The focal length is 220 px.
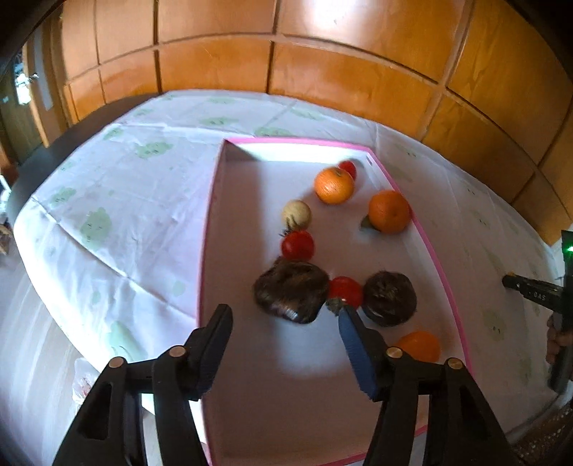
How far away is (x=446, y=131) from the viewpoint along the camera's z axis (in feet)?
1.166

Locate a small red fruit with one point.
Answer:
(347, 168)

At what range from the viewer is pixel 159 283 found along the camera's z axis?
0.491 ft

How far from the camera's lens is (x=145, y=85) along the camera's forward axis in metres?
0.461

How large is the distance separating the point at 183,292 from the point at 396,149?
15.78 inches

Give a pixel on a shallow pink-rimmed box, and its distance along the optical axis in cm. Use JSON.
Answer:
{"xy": [415, 254], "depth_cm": 18.6}

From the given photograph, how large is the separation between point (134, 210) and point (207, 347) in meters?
0.188

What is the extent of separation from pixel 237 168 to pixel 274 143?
0.172ft

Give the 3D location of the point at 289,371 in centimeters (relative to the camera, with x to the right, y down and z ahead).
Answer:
(0.3, 7.8, 12.7)

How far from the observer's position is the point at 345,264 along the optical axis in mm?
179

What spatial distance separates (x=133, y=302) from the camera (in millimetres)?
137

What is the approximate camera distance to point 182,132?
0.288 metres

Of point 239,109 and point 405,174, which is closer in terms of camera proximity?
point 405,174

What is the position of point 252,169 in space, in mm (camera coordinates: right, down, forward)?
(-36, -91, 236)

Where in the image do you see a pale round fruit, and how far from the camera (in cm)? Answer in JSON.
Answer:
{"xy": [297, 213], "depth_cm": 17.4}

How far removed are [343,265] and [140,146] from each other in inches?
13.40

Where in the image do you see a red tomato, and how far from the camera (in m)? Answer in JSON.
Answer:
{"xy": [346, 290], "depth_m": 0.138}

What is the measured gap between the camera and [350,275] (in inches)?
6.83

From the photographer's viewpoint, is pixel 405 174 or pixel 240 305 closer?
pixel 240 305

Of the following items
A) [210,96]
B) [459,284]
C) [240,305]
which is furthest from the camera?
[210,96]

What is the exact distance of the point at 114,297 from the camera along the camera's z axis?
136 millimetres
